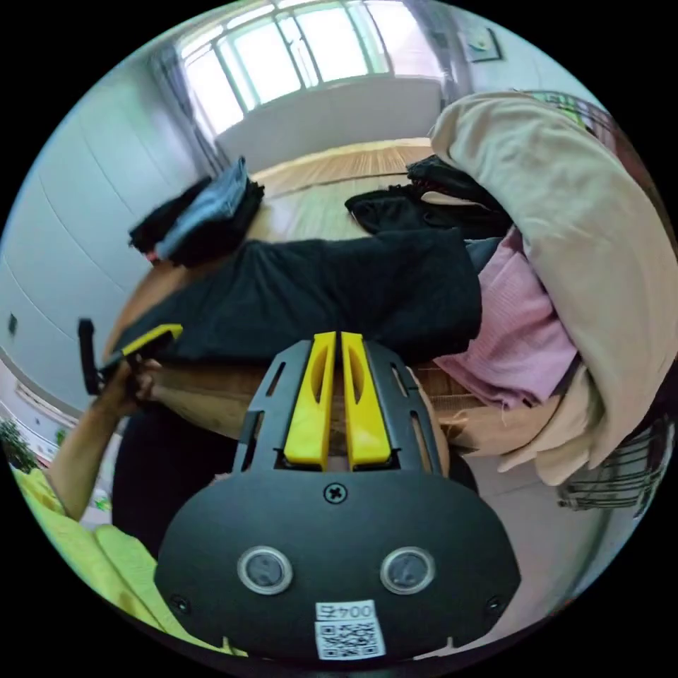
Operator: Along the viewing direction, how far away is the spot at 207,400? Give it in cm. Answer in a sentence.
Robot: Looking through the camera, the spot at 207,400 is about 26.4 cm away.
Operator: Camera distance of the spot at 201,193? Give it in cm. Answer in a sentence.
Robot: The spot at 201,193 lies at roughly 52.1 cm from the camera.
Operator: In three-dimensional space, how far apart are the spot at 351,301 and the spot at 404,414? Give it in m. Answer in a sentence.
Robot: distance from the spot at 351,301 to the spot at 404,414 is roughly 0.167 m
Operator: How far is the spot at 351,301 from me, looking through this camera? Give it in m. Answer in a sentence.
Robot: From the viewpoint of this photo, the spot at 351,301 is 0.221 m away.
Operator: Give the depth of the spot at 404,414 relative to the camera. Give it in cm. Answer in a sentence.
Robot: From the lens, the spot at 404,414 is about 7.2 cm away.
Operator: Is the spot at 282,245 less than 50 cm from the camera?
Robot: yes
